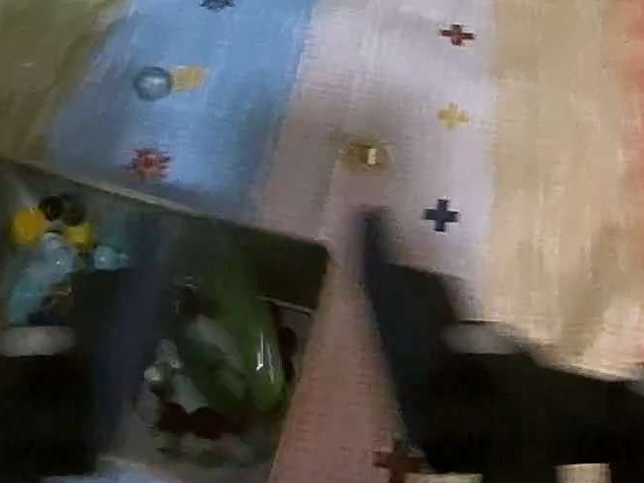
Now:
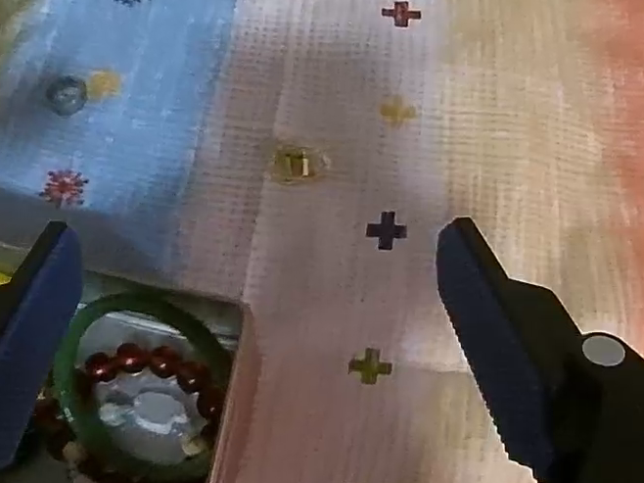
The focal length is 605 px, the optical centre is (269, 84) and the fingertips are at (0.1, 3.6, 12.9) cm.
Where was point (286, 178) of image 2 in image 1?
[354, 166]
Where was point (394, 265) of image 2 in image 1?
[447, 244]
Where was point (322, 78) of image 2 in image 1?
[387, 84]
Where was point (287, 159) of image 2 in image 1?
[356, 149]
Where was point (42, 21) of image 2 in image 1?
[130, 17]
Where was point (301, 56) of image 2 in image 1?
[370, 64]
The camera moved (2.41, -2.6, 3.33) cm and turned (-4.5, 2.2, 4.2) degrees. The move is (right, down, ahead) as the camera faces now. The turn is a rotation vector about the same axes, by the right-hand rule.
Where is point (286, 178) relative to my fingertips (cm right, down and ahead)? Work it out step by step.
In image 1: (354, 166)
Lens distortion: small
Corrected for the turn = (354, 166) rotated by (4.5, -2.2, -4.2) degrees = (334, 112)
Disparity in y = 112 − 178 = -66 px
Pixels from centre = 112 − 84 = 28 px
Depth = (focal length × move down − pixels from centre × move ahead) ÷ disparity = (605 × (-2.6) − 28 × 3.33) ÷ (-66) = (-1573 − 93.24) ÷ (-66) = -1666.24 ÷ (-66) = 25.2 cm
Right of the camera = (x − centre x) × depth ÷ focal length = (286 − 269) × 25.2 ÷ 605 = 0.7 cm
Down from the camera = (y − centre y) × depth ÷ focal length = (178 − 84) × 25.2 ÷ 605 = 3.9 cm
Offset = (right, down, depth) − fingertips = (0.7, 3.9, 25.2) − (0.1, 3.6, 12.9) = (0.6, 0.3, 12.3) cm
Between the fingers? no
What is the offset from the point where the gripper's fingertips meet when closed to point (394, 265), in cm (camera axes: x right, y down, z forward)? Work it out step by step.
In image 1: (447, 244)
Lens distortion: significant, but it mostly cancels in the depth
Corrected for the turn = (447, 244) rotated by (4.5, -2.2, -4.2) degrees = (429, 181)
Disparity in y = 181 − 265 = -84 px
Pixels from centre = 181 − 84 = 97 px
Depth = (focal length × move down − pixels from centre × move ahead) ÷ disparity = (605 × (-2.6) − 97 × 3.33) ÷ (-84) = (-1573 − 323.01) ÷ (-84) = -1896.01 ÷ (-84) = 22.6 cm
Right of the camera ≈ 4.9 cm
Down from the camera ≈ 7.0 cm
Offset = (right, down, depth) − fingertips = (4.9, 7.0, 22.6) − (0.1, 3.6, 12.9) = (4.8, 3.4, 9.7) cm
Between the fingers? no
